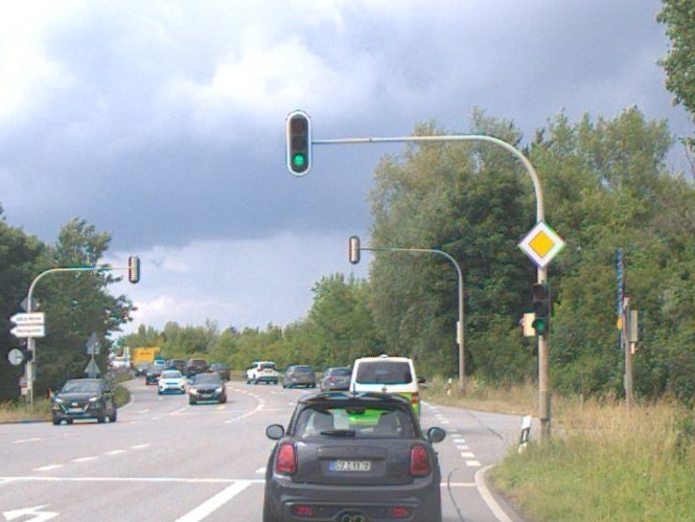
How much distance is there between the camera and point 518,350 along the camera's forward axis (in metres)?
68.1

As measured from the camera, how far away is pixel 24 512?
19136 mm

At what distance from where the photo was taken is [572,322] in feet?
207

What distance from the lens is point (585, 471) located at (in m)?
23.5

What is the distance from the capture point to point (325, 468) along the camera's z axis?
15.2 meters

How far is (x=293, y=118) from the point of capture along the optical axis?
29544 mm

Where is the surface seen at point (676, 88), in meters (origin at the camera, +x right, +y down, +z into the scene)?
(5.62, -2.79, 29.11)

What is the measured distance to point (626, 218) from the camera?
79.7m

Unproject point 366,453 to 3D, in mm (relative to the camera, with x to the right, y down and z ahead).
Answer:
(174, 1674, 15377)

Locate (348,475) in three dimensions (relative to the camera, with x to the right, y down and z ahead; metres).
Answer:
(0.01, 1.87, 15.36)

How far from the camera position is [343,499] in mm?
15331

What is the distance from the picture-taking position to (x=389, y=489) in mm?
15431
